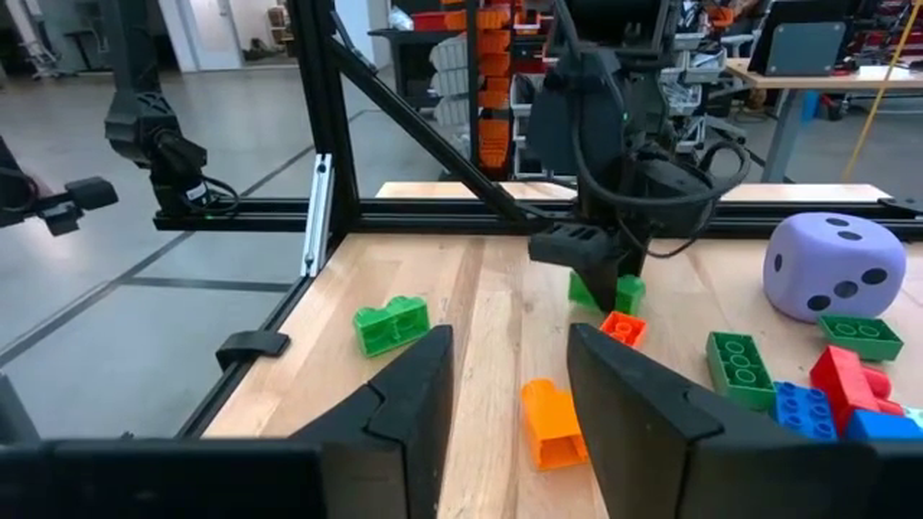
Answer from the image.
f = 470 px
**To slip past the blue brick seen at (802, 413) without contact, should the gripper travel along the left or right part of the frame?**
Left.

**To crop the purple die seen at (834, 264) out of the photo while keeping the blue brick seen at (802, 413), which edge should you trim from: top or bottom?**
Top.

